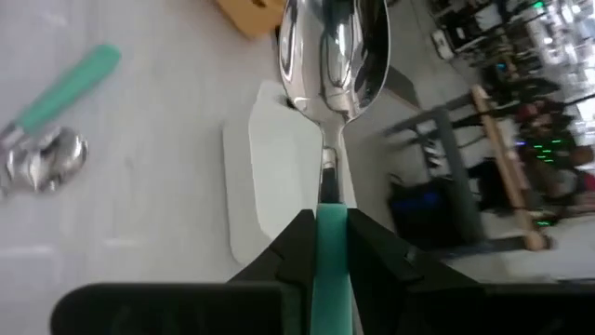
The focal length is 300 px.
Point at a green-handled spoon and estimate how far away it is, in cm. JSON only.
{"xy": [94, 68], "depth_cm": 26.5}
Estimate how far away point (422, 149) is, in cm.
267.5
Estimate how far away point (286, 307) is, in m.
0.037
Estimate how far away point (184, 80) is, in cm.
34.2
